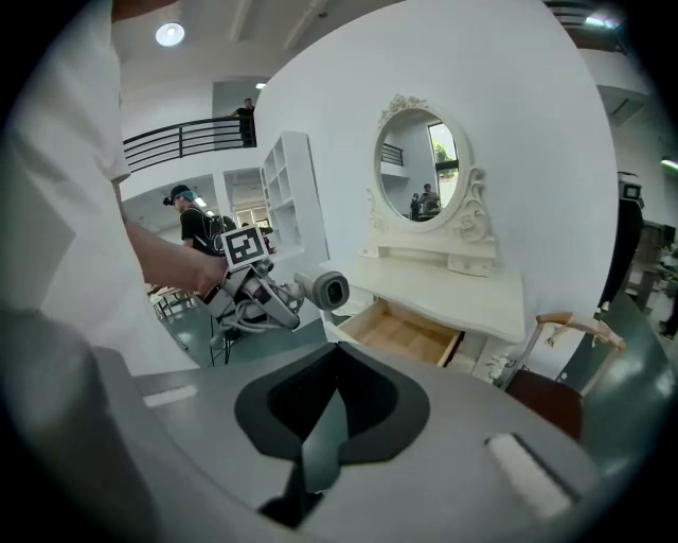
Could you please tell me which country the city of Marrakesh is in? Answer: Morocco
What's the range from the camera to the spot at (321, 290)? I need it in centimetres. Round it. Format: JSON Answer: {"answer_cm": 25}
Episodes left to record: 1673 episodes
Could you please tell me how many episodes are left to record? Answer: There are 1673 episodes left to record.
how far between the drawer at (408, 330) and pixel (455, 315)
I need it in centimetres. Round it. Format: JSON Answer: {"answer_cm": 20}
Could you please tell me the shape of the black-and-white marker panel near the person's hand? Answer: Roughly square
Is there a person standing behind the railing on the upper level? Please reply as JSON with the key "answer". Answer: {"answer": "yes"}
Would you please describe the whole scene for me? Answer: A wide fisheye view shows a bright indoor space with white walls, where a cream dressing table with an ornate mirror stands beside a wooden chair. A person in white is close by on the left with a gripper-like device at their hand, and other people are visible in the background. Grey and black gripper parts fill the bottom of the view.
